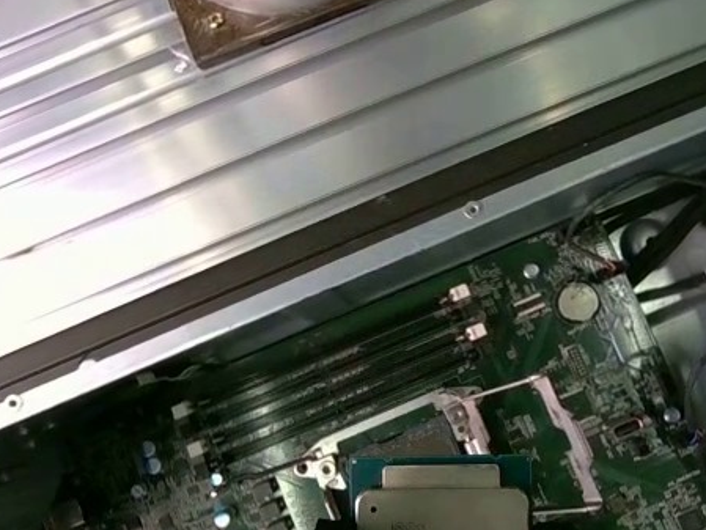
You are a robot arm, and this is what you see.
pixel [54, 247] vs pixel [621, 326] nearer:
pixel [621, 326]
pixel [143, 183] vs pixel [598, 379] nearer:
pixel [598, 379]
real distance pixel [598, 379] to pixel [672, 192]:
11.2 cm
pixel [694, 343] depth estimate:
31.2 cm
